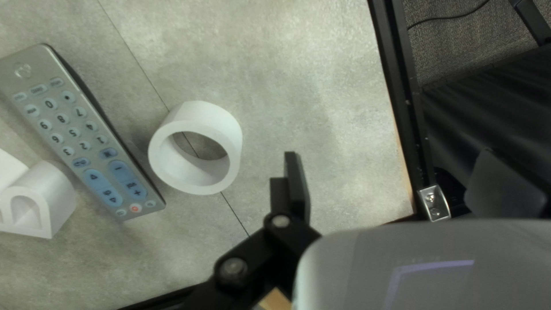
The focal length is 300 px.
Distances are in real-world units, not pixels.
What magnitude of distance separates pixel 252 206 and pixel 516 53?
123.8 cm

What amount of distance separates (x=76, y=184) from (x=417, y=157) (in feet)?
1.01

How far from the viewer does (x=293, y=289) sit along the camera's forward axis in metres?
0.11

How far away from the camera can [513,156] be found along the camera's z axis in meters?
0.67

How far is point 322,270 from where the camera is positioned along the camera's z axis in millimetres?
76

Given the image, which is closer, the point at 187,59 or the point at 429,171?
the point at 187,59

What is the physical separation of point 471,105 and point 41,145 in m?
1.01

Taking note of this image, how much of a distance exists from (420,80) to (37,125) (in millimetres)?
1162

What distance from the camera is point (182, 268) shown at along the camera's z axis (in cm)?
33.8

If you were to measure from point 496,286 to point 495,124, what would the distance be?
879 millimetres

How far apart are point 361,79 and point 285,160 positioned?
0.434ft

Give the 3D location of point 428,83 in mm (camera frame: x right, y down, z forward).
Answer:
(559, -277, 1118)

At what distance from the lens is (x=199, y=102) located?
0.787 ft

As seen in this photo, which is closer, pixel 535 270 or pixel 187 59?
pixel 535 270

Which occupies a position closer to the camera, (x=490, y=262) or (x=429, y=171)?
(x=490, y=262)

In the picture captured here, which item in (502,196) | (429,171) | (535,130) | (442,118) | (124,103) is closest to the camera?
(502,196)

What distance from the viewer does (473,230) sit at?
8.4 centimetres

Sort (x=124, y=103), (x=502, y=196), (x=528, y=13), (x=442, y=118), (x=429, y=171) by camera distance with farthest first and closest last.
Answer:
(x=528, y=13), (x=442, y=118), (x=429, y=171), (x=124, y=103), (x=502, y=196)

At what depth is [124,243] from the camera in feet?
1.04

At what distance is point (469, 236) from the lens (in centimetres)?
8.2

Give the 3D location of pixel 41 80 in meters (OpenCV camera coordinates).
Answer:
(-0.153, -0.052, 0.204)

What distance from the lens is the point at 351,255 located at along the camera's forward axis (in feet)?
0.26

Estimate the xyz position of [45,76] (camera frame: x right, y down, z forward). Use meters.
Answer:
(-0.150, -0.055, 0.203)
